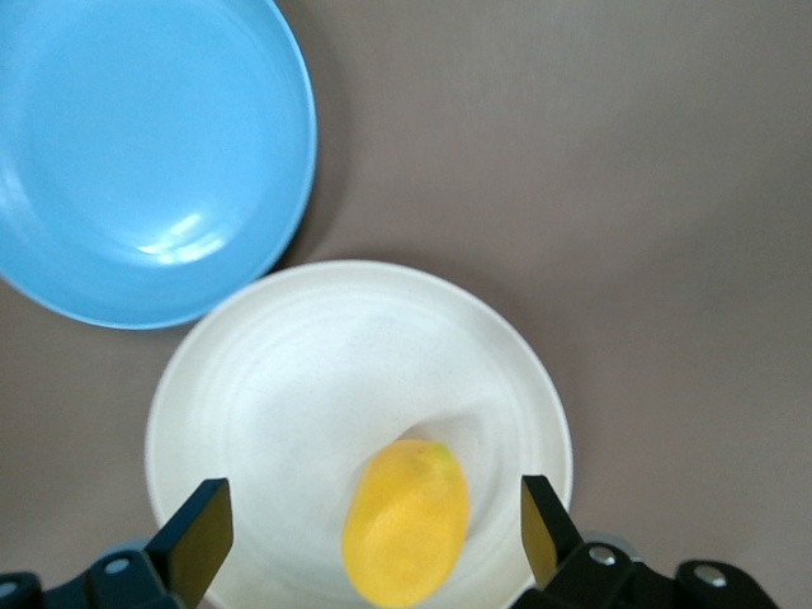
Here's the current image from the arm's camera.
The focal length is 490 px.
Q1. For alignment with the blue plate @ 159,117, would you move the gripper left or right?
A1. left

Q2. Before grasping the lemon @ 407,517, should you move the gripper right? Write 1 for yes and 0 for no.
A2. 1

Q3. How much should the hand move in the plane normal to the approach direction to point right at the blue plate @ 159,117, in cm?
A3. 11.5cm to the left and 14.5cm up

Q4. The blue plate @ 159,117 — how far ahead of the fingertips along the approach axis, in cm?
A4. 10.2cm

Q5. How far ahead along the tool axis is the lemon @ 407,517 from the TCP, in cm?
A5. 4.4cm

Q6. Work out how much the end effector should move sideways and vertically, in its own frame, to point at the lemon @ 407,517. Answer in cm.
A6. 1.1cm to the right and 3.7cm down

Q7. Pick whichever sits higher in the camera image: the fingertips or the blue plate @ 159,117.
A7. the blue plate @ 159,117

